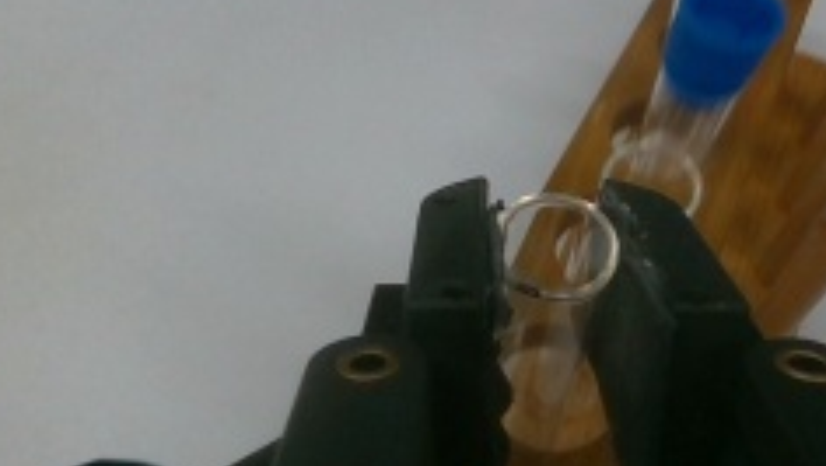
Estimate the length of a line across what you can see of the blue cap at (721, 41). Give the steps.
Actual span: about 1.5 cm
Edge pixels: (674, 26), (761, 55)
Span in the image = sqrt((761 - 674)^2 + (55 - 26)^2) = 92 px
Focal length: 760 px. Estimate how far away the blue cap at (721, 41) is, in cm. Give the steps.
Distance from the camera = focal length * actual span / span in the image = 760 * 1.5 / 92 = 12.4 cm
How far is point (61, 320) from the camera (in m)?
0.219
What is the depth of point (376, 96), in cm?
27.8
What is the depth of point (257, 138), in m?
0.264
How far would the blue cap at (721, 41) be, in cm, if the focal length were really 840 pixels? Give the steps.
Distance from the camera = focal length * actual span / span in the image = 840 * 1.5 / 92 = 13.7 cm
